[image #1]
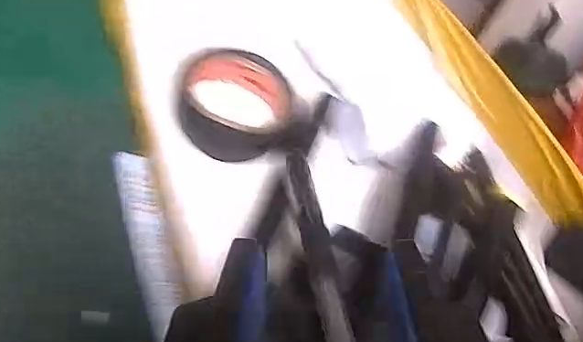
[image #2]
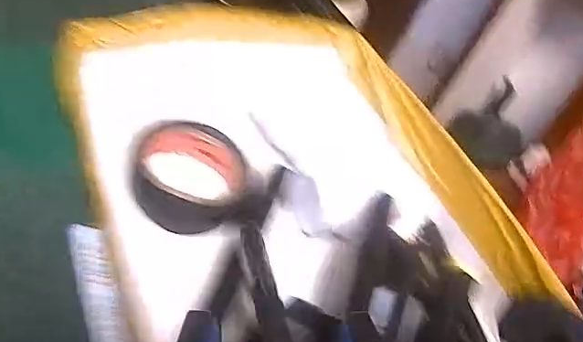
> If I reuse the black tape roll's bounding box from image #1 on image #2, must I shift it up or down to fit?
Down.
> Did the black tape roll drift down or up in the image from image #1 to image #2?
Down.
